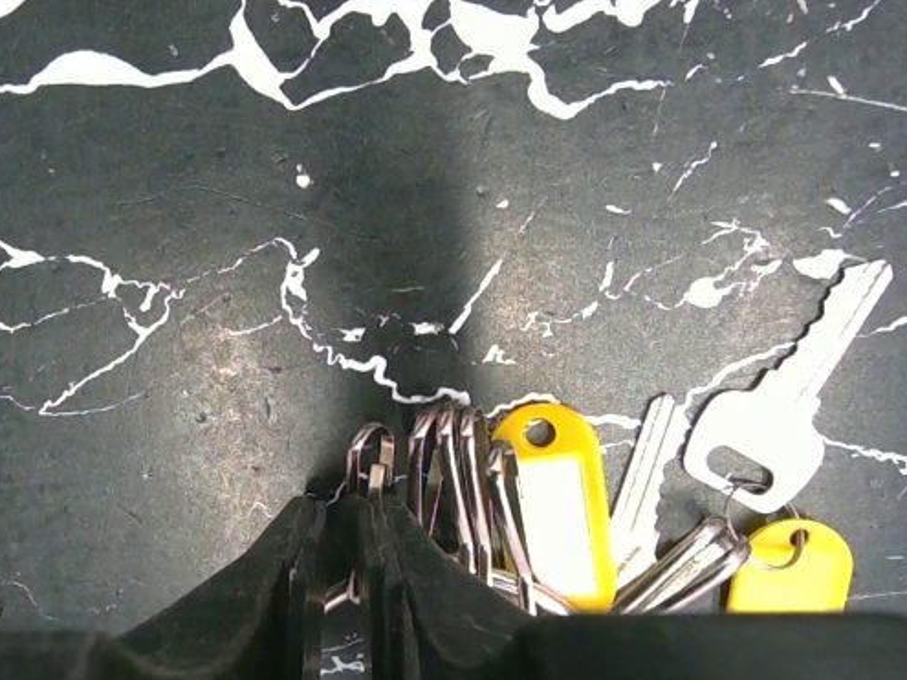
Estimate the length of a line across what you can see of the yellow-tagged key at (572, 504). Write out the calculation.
True size ≈ 1.8 cm
Edges: (521, 520), (606, 495)
Size in pixels = √((606 - 521)² + (520 - 495)²) = 89 px
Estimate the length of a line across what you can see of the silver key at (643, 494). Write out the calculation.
True size ≈ 4.2 cm
Edges: (620, 589), (668, 395)
Size in pixels = √((668 - 620)² + (589 - 395)²) = 200 px
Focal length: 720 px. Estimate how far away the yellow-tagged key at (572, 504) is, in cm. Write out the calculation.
Depth = focal length × true size / size in pixels = 720 × 1.8 / 89 = 14.6 cm
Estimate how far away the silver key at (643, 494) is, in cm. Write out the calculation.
Depth = focal length × true size / size in pixels = 720 × 4.2 / 200 = 15.1 cm
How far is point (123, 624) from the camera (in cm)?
16.3
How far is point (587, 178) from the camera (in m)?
0.138
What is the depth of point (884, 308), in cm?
13.8
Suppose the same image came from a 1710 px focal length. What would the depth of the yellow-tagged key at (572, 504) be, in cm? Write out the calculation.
Depth = focal length × true size / size in pixels = 1710 × 1.8 / 89 = 34.6 cm
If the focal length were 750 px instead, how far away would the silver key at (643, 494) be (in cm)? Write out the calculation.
Depth = focal length × true size / size in pixels = 750 × 4.2 / 200 = 15.8 cm
